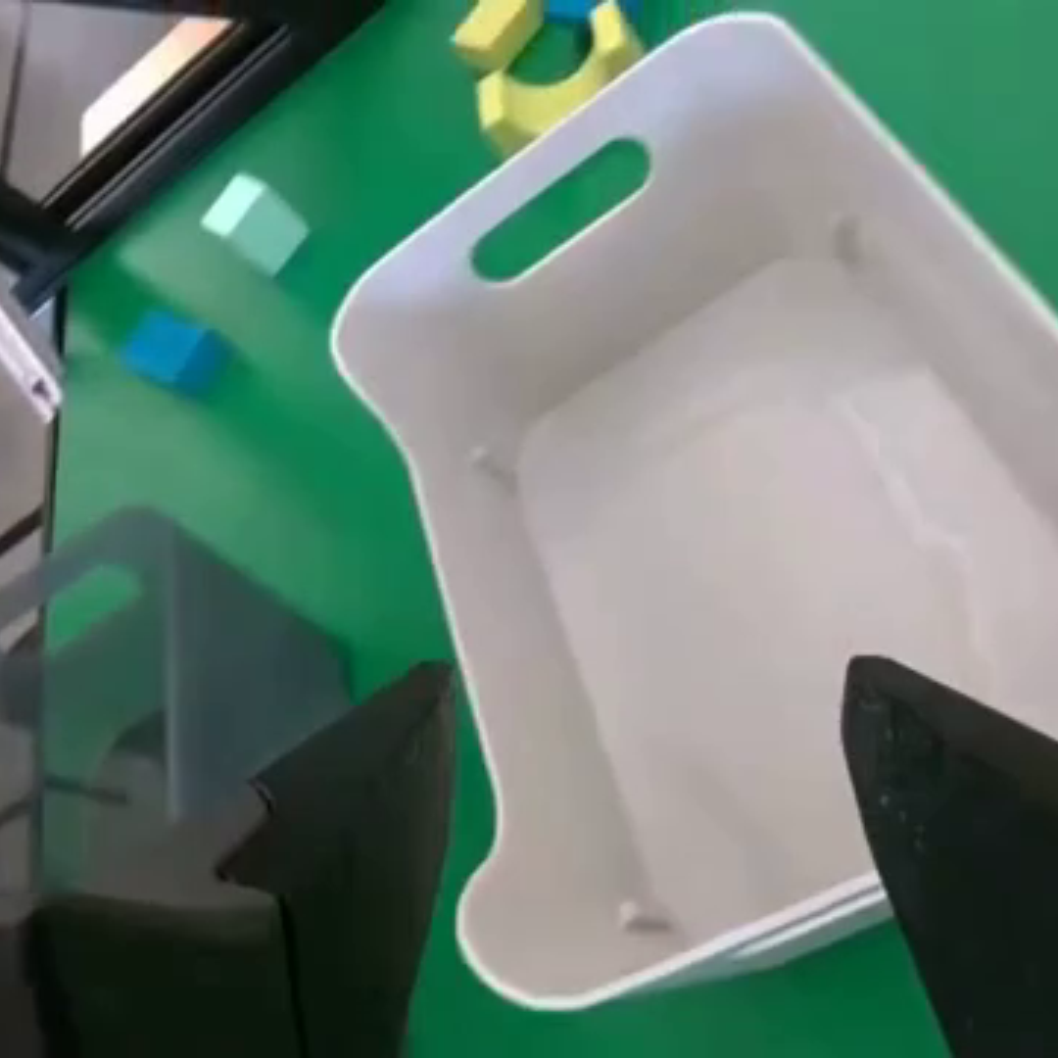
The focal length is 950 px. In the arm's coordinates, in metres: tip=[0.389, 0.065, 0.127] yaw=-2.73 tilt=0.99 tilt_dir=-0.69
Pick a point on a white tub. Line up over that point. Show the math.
White tub: at (786, 501)
Going straight down, the gripper lands at: (933, 849)
Error right in the image: about -0.022 m
Error up in the image: about 0.090 m
Image right, in the arm's axes = (cos(yaw), sin(yaw)) = (cos(-2.73), sin(-2.73)) = (-0.916, -0.400)
Image up, in the arm's axes = (-sin(yaw), cos(yaw)) = (0.400, -0.916)
Move = error right * image right + error up * image up = -0.022 * (-0.916, -0.400) + 0.090 * (0.400, -0.916) = (0.056, -0.074) m
Goal = tip + move = (0.389, 0.065) + (0.056, -0.074) = (0.445, -0.009) m
Distance to move = sqrt(0.056^2 + (-0.074)^2) = 0.093 m
Lined up already (within 0.02 m)? 0.093 >= 0.02, so no
